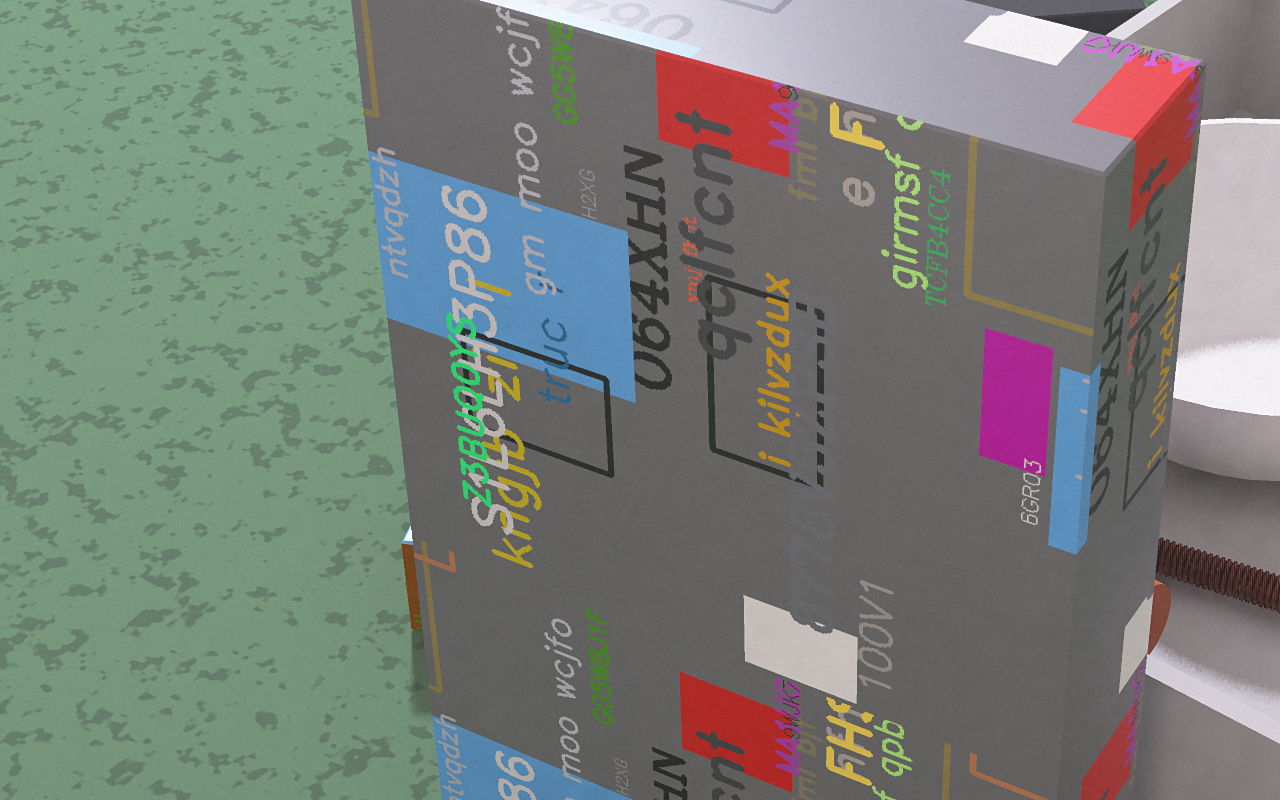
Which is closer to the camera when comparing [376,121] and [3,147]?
[376,121]

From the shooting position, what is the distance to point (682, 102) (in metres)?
0.59

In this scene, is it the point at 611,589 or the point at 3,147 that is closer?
the point at 611,589

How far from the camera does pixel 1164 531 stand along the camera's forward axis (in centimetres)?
88.7

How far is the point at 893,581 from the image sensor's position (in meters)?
0.63

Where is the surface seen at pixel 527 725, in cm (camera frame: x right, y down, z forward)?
(-3.1, 8.9, 73.8)

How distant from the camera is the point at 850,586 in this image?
0.64 metres

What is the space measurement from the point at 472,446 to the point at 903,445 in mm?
130

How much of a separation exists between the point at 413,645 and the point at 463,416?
19.4 cm

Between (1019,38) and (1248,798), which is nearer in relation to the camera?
(1019,38)

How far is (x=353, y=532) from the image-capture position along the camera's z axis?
0.91 m

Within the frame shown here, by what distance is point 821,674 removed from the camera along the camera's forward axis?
2.172 feet

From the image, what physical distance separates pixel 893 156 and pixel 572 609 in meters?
0.19

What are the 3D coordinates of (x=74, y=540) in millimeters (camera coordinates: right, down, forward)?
(-190, 47, 909)

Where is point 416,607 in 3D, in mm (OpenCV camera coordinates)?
(-71, 66, 860)

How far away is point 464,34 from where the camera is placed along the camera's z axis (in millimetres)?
611

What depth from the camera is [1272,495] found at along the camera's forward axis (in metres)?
0.90

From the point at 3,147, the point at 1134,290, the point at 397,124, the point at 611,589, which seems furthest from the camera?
the point at 3,147

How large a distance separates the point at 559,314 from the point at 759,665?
0.10m

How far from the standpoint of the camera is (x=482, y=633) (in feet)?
2.38

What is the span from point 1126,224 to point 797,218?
7.2 cm

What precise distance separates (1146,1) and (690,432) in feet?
1.98

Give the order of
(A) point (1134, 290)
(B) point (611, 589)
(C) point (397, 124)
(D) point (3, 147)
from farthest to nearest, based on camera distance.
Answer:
(D) point (3, 147)
(B) point (611, 589)
(C) point (397, 124)
(A) point (1134, 290)
